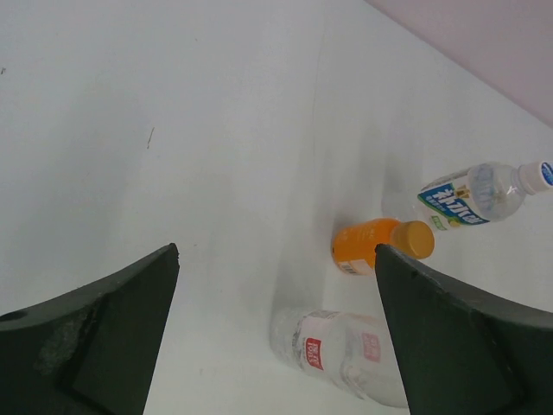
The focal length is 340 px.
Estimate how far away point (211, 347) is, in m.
0.342
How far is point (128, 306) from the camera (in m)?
0.100
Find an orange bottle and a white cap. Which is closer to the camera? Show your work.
Orange bottle: pixel (354, 245), depth: about 39.3 cm
White cap: pixel (537, 175), depth: about 32.9 cm
Compare the depths: 32.9 < 39.3
Closer: white cap
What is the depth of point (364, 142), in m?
0.505
